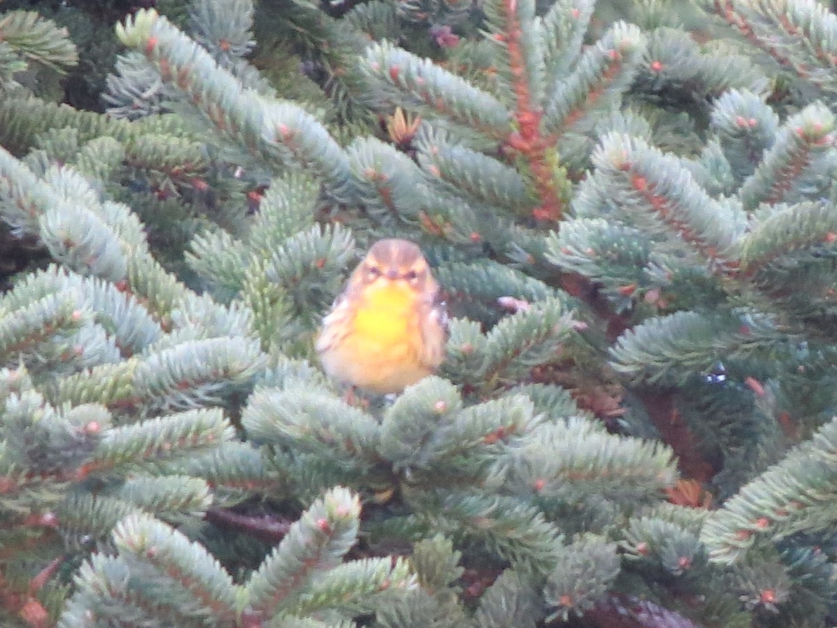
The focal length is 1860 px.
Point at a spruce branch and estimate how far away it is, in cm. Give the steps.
Pixel: (238, 104)
Edge pixels: (125, 24), (350, 185)
Size in pixels = sqrt((350 - 125)**2 + (185 - 24)**2) = 277 px
Actual size ~ 12.2 cm
Distance = focal length * actual size / size in pixels = 1860 * 12.2 / 277 = 81.9 cm
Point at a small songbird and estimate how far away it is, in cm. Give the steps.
Pixel: (385, 322)
Edge pixels: (363, 389), (411, 242)
Size in pixels = sqrt((411 - 363)**2 + (389 - 242)**2) = 155 px
Actual size ~ 7.7 cm
Distance = focal length * actual size / size in pixels = 1860 * 7.7 / 155 = 92.4 cm
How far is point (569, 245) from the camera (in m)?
0.760
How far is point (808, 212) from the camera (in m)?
0.705
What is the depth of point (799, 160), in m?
0.734
